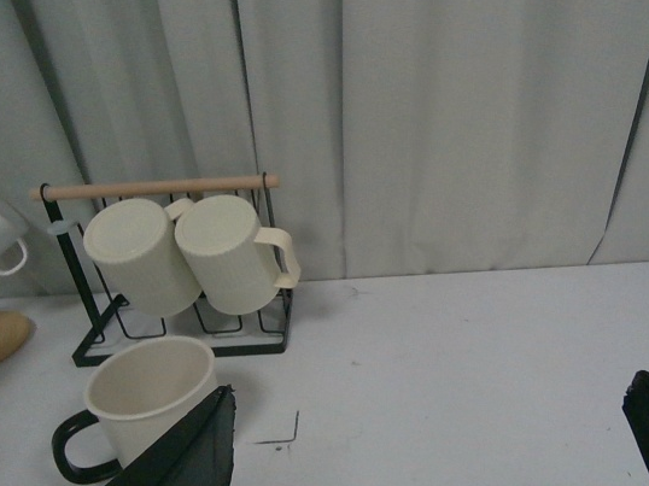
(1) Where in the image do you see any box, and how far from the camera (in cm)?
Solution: I'd need a view that shows the box, and this one doesn't.
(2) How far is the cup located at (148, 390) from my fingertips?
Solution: The cup located at (148, 390) is 37.4 cm away.
